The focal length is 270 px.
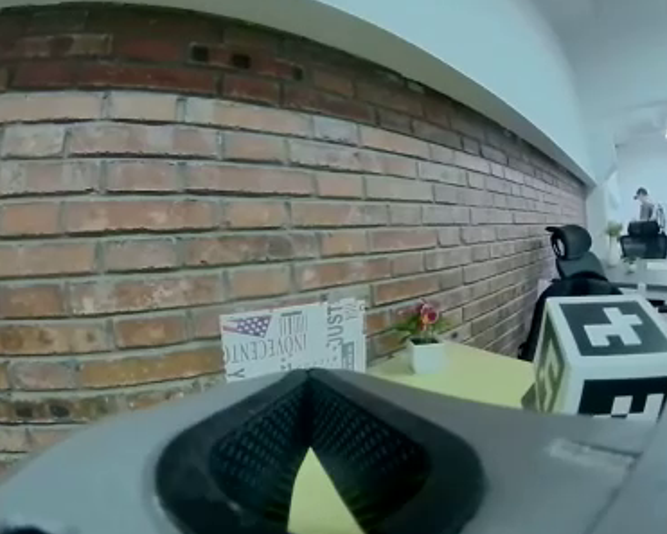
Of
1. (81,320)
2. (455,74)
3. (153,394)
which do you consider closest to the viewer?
(81,320)

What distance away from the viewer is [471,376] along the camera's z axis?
512 mm

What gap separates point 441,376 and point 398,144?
526 millimetres

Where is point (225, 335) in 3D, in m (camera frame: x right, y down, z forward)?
(-0.159, 0.105, 0.382)

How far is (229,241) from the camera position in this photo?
41.4 centimetres

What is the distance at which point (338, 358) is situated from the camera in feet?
1.570

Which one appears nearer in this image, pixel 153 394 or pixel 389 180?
pixel 153 394

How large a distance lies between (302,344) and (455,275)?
525 mm

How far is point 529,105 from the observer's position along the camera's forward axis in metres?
0.819

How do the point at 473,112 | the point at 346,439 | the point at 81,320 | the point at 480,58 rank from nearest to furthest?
1. the point at 346,439
2. the point at 81,320
3. the point at 480,58
4. the point at 473,112

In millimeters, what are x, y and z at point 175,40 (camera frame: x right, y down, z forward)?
(-263, -389, 324)

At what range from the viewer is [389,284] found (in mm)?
614

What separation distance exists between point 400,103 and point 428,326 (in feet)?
1.762

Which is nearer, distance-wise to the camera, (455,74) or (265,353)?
(265,353)

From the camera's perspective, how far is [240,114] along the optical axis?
0.406 meters

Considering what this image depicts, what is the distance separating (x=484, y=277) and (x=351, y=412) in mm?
924

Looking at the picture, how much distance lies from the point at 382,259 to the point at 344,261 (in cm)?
10.2

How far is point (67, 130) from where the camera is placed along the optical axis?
0.841 ft

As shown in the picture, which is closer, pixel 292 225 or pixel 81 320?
pixel 81 320

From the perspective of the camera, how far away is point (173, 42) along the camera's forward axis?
0.323 metres

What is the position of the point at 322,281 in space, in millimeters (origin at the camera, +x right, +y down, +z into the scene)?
(-20, 28, 516)

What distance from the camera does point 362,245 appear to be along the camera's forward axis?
56.5 cm

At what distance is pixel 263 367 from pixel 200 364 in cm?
10.3
